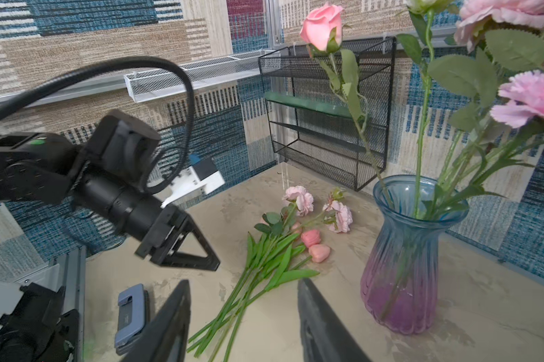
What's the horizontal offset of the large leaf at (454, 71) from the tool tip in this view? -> Right: 257 mm
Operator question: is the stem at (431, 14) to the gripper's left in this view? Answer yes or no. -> No
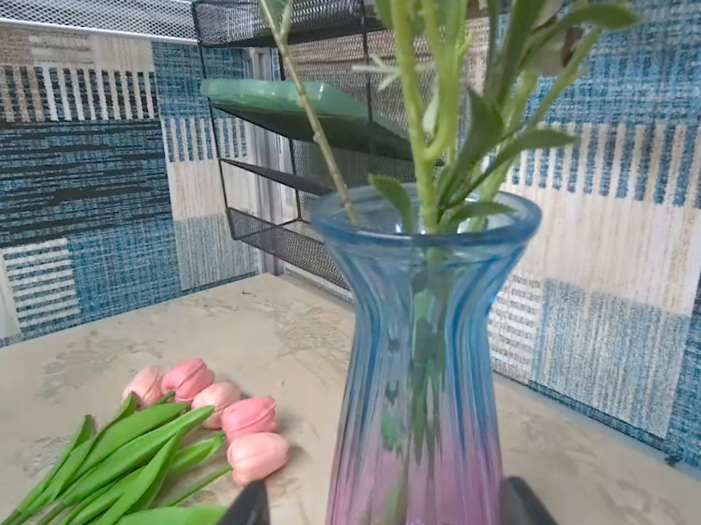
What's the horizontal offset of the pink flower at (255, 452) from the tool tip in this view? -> Left: 101 mm
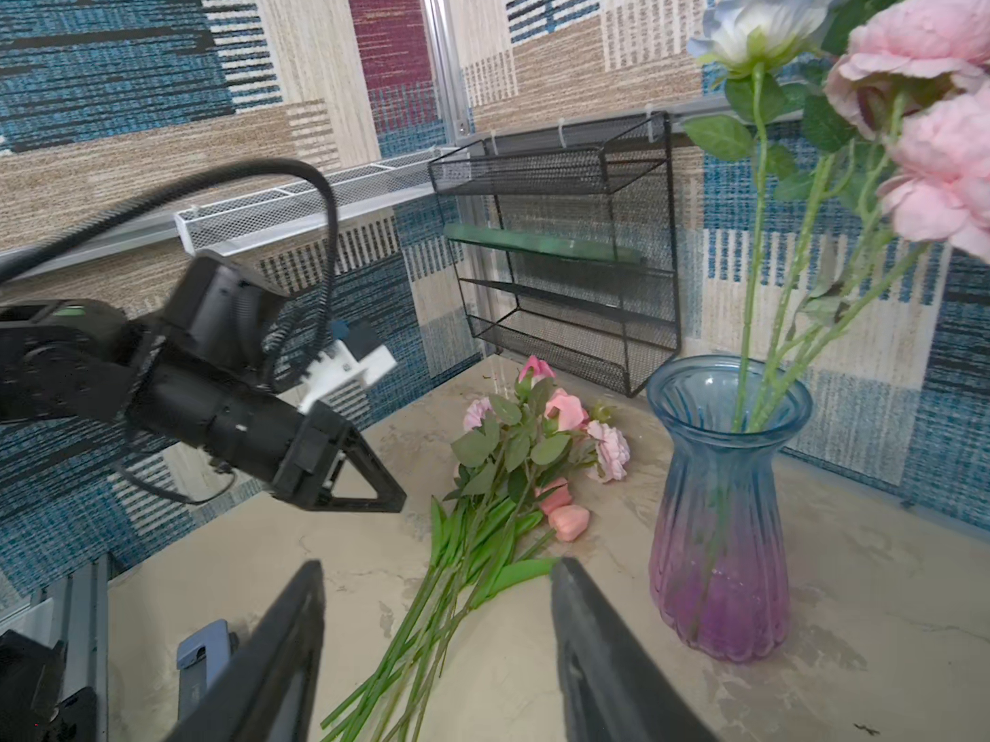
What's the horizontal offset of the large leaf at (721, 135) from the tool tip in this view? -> Right: 212 mm
